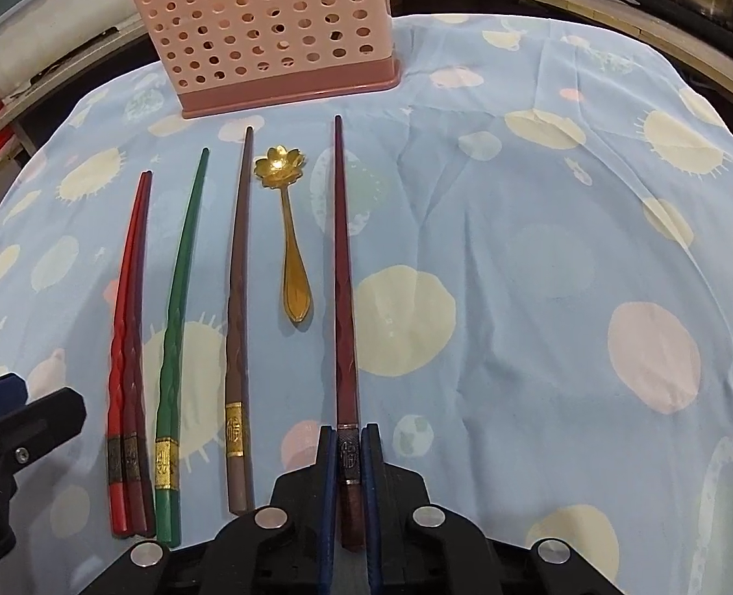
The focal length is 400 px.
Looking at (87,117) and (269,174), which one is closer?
(269,174)

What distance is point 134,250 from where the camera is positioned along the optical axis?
198 millimetres

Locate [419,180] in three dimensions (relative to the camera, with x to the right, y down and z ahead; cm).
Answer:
(2.7, -6.0, 20.0)

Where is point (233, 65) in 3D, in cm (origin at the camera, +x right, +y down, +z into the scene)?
(-9.8, -18.0, 26.0)

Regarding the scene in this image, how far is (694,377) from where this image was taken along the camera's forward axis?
0.118 m

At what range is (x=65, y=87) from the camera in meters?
0.480

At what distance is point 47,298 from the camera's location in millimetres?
195

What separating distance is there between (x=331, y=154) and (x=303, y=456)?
0.550 ft

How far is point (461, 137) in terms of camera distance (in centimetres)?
21.7

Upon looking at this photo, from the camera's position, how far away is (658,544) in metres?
0.085

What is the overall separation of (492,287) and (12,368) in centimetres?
26.0

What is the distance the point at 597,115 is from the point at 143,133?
361 mm

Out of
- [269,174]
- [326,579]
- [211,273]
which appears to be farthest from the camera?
[269,174]

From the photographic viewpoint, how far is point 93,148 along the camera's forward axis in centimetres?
31.3

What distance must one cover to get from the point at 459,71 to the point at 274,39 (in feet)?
0.466

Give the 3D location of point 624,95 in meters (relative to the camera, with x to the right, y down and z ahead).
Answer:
(0.196, -0.161, 0.233)

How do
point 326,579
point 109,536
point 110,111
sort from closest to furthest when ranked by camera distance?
point 326,579
point 109,536
point 110,111

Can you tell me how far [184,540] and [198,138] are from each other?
26.5 centimetres

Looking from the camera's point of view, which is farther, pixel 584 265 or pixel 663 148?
pixel 663 148

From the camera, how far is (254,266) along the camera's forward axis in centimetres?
18.0

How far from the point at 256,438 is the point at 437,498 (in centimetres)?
6.6

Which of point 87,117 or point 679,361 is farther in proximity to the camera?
point 87,117

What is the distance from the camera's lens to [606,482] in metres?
0.103
